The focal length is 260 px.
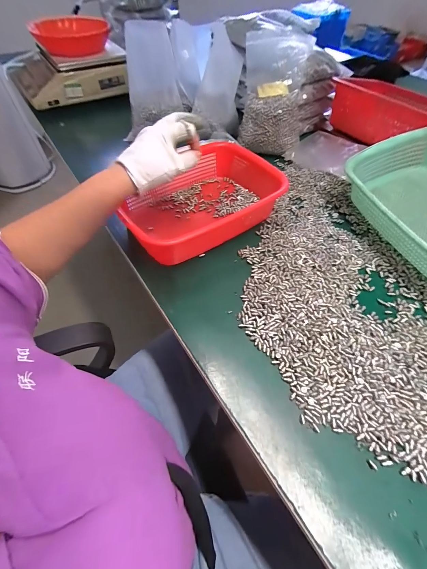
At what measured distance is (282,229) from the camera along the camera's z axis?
48.9 centimetres

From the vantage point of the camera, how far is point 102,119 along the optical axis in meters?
0.84

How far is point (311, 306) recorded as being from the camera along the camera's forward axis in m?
0.38

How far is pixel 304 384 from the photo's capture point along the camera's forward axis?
31.8 cm

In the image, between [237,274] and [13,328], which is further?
[237,274]

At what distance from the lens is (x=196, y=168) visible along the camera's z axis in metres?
0.55

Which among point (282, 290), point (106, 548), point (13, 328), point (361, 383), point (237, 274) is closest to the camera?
point (106, 548)

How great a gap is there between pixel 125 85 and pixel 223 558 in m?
1.20

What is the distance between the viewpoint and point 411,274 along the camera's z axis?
16.47 inches

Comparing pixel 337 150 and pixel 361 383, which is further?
pixel 337 150

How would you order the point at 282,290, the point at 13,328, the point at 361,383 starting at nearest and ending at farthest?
1. the point at 13,328
2. the point at 361,383
3. the point at 282,290

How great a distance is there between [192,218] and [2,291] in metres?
0.32

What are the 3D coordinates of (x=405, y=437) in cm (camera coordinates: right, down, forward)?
(20.8, 16.6, 28.5)

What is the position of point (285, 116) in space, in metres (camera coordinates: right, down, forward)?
(0.153, -0.358, 0.559)

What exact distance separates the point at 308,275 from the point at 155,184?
10.47 inches

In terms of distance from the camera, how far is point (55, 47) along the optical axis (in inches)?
32.77

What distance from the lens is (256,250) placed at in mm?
456

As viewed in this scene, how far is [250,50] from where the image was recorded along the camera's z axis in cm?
57.5

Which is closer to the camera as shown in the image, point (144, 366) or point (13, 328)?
point (13, 328)

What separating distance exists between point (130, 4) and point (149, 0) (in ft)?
0.28

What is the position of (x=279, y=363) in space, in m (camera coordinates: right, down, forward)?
(0.084, 0.101, 0.336)

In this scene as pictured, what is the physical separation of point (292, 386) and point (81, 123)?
95.1cm

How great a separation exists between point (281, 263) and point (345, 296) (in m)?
0.11
